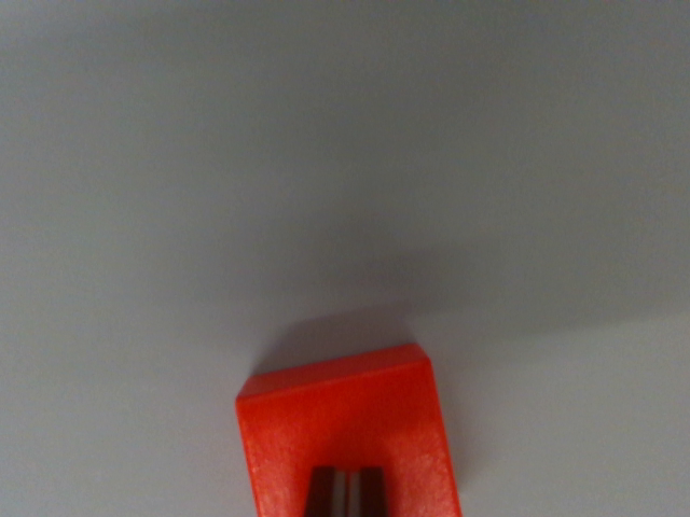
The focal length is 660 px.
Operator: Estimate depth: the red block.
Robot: Around 147 millimetres.
